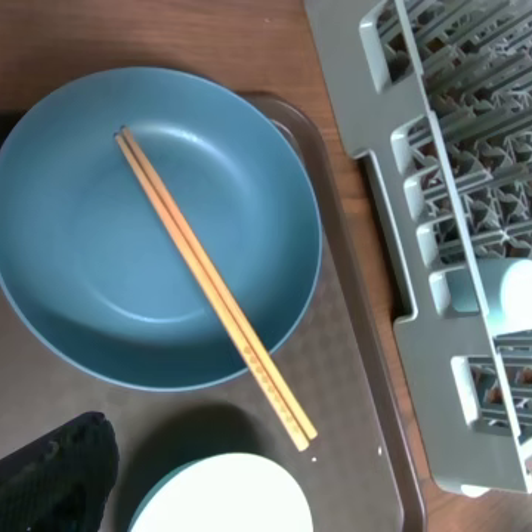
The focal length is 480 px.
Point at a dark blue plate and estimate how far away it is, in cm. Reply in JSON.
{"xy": [104, 293], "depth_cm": 31.0}
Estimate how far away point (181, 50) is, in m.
0.369
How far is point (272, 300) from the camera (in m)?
0.349
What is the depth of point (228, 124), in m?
0.342
